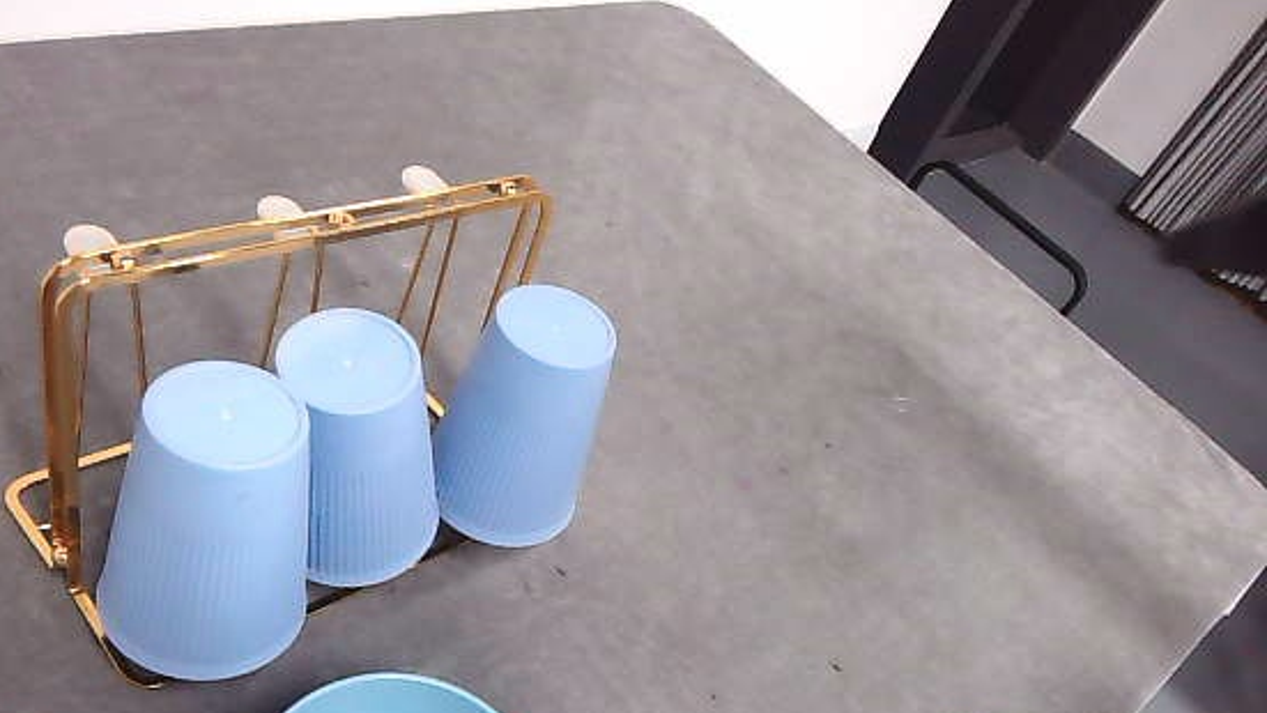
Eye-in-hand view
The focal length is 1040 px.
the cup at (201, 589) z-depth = 0.39 meters.
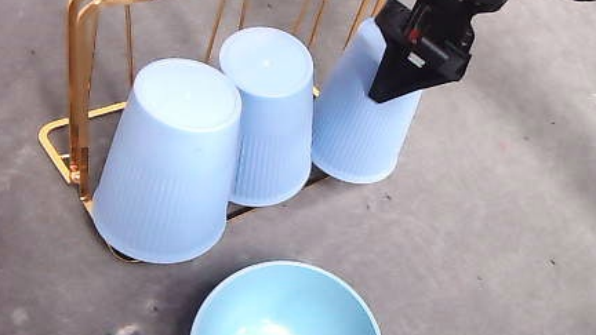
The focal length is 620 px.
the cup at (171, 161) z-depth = 0.34 meters.
